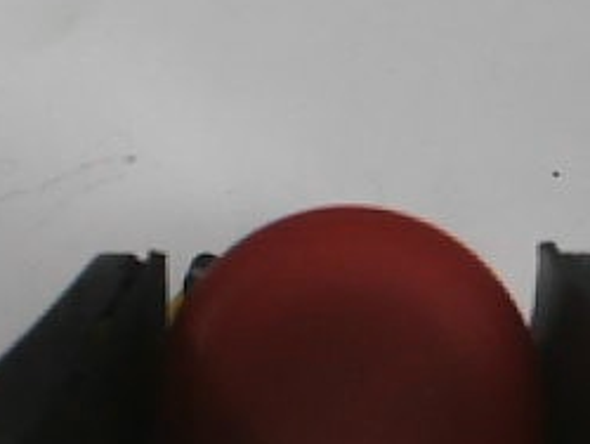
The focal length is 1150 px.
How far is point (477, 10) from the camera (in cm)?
20.7
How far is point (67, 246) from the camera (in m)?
0.188
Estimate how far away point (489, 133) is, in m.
0.201
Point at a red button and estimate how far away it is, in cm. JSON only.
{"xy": [352, 414], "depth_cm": 10.5}
